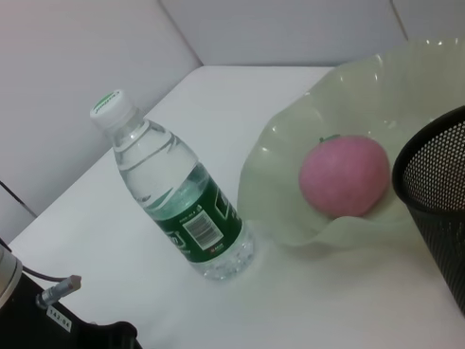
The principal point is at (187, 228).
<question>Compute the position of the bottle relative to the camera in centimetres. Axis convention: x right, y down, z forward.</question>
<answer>(-0.7, -1.9, 44.2)</answer>
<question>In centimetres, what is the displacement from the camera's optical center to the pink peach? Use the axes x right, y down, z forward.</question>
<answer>(11.3, -3.9, 41.8)</answer>
